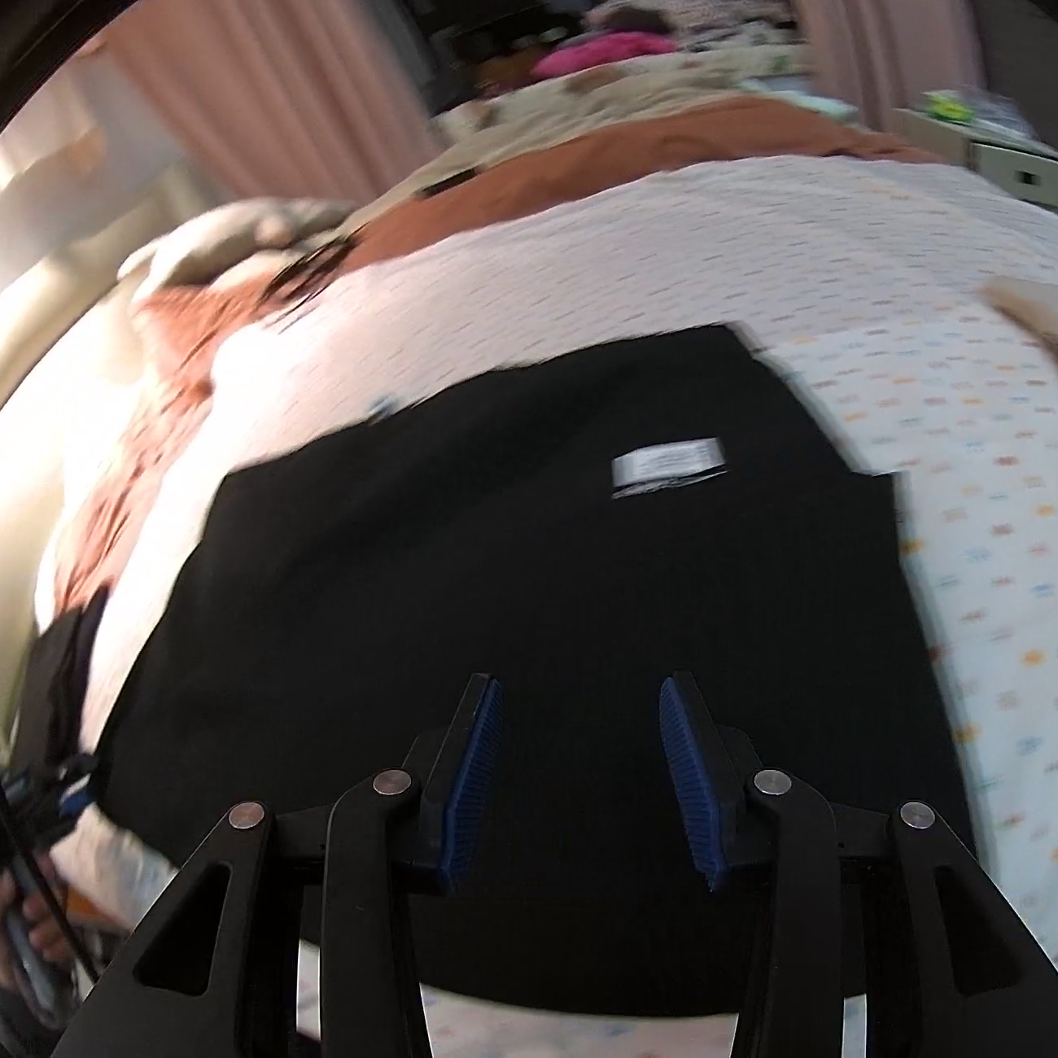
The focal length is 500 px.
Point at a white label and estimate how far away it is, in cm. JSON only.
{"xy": [669, 464], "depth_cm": 23.8}
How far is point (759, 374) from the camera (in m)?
0.254
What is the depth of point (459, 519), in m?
0.268
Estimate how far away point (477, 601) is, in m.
0.229
